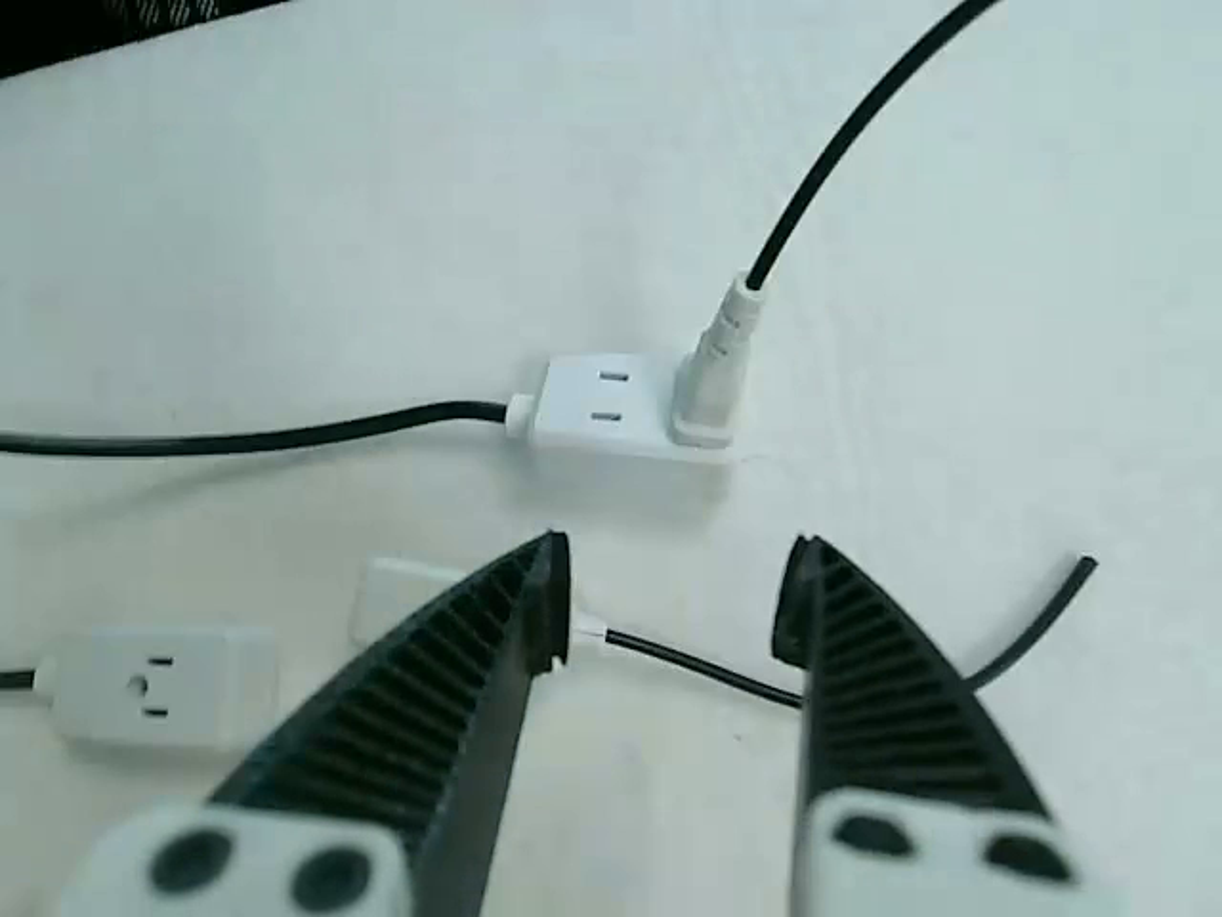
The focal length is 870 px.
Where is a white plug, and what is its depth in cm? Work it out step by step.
Position in the image: (121, 686)
Opposite edges: (155, 629), (155, 746)
Size in the image = 746 - 629 = 117 px
Physical size: about 2.7 cm
Distance = focal length * physical size / size in the image = 870 * 2.7 / 117 = 20.1 cm
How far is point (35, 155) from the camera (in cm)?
24.3
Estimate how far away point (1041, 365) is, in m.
0.206
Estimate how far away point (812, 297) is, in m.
0.214
